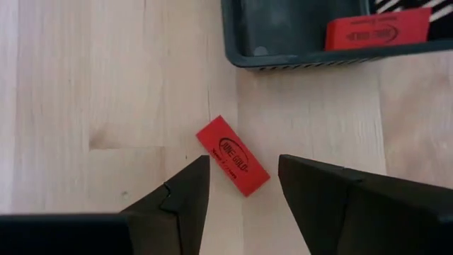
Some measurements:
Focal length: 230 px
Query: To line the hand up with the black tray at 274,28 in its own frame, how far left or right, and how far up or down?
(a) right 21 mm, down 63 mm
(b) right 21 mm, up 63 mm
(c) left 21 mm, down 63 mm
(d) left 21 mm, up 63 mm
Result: b
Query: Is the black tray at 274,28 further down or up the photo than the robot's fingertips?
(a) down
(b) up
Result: b
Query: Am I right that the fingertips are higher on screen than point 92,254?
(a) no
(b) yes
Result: b
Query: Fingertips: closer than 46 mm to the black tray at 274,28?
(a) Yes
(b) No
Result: b
